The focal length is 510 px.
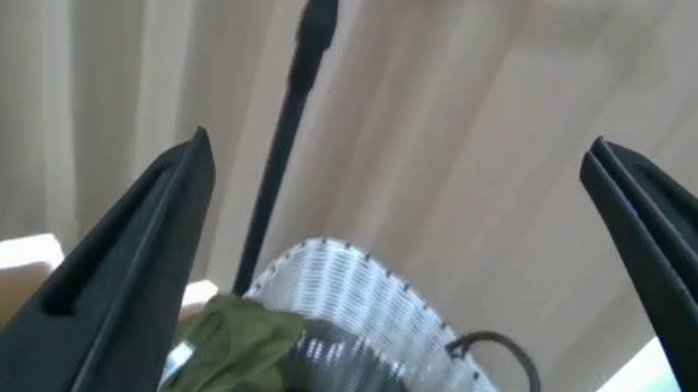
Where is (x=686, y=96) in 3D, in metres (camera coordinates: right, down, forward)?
(0.514, -0.151, 0.758)

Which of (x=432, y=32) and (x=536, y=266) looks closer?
(x=432, y=32)

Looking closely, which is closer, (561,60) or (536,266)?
(561,60)

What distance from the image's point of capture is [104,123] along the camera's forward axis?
2.693 ft

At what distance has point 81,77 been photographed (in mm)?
761

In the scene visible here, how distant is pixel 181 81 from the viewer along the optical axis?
2.546 feet

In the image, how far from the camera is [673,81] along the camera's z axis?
0.74 m

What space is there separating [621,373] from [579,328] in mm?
114

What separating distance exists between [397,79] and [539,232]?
1.365 feet

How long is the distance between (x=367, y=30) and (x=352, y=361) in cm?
48.6

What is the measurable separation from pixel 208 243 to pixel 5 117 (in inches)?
15.55

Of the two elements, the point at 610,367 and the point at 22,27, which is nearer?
the point at 22,27

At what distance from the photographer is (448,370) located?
0.64 m

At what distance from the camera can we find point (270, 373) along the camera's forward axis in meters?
0.50

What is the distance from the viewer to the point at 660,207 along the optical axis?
0.460 feet

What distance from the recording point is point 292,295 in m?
0.75

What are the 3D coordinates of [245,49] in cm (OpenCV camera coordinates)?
(-14.7, -20.8, 72.8)

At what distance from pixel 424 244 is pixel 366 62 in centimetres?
37.4

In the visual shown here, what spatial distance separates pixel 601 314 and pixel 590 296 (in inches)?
1.49

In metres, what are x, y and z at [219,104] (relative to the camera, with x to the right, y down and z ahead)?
(-0.197, -0.140, 0.789)

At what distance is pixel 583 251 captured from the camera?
0.96m
